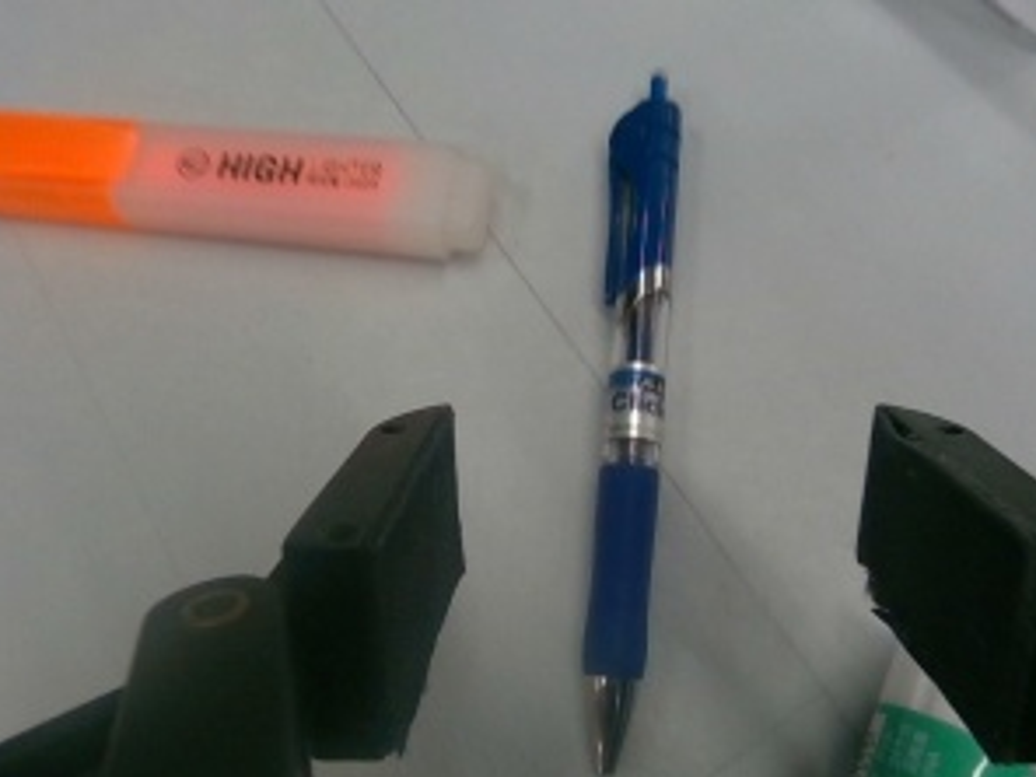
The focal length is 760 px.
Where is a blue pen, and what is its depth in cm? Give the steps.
Pixel: (649, 131)
Endpoints: (606, 772), (648, 97)
Span in the image = sqrt((648 - 606)**2 + (772 - 97)**2) = 676 px
Physical span ~ 13.9 cm
Distance from the camera = focal length * physical span / span in the image = 760 * 13.9 / 676 = 15.6 cm
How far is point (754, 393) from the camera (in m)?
0.158
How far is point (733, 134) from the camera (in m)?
0.178
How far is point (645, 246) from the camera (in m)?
0.159
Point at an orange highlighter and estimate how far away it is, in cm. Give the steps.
Pixel: (379, 197)
Endpoints: (215, 237), (225, 132)
Span in the image = sqrt((225 - 215)**2 + (237 - 132)**2) = 105 px
Physical span ~ 2.3 cm
Distance from the camera = focal length * physical span / span in the image = 760 * 2.3 / 105 = 16.6 cm
